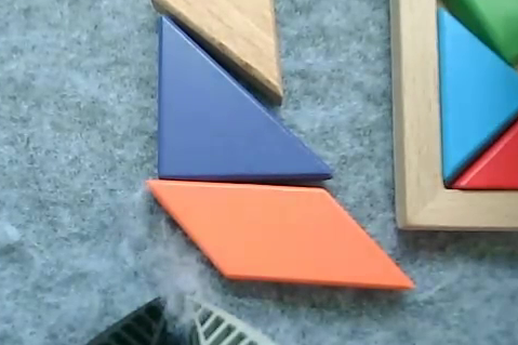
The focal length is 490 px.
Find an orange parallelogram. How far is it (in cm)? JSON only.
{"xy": [280, 235], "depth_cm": 12.5}
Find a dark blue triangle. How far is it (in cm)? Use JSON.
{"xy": [221, 127], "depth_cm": 13.0}
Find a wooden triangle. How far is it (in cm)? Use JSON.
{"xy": [231, 24], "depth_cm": 13.3}
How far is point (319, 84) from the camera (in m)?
0.139
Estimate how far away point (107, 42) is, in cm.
14.4
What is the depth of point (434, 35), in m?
0.132
